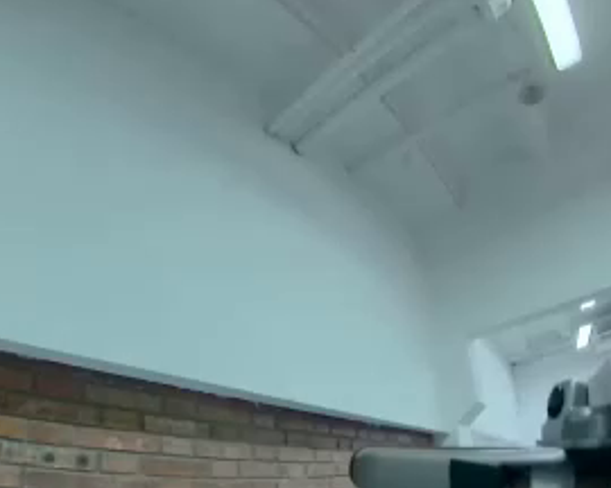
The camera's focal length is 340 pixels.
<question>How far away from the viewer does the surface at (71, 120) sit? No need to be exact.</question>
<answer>Maybe 81 centimetres.</answer>
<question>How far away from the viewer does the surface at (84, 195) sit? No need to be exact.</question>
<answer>Maybe 73 centimetres.</answer>
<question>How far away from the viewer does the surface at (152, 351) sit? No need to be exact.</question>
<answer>Maybe 67 centimetres.</answer>
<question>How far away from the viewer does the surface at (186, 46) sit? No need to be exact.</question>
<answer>Maybe 144 centimetres.</answer>
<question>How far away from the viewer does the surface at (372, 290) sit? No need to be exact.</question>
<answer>Maybe 159 centimetres.</answer>
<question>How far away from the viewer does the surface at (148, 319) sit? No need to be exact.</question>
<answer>Maybe 70 centimetres.</answer>
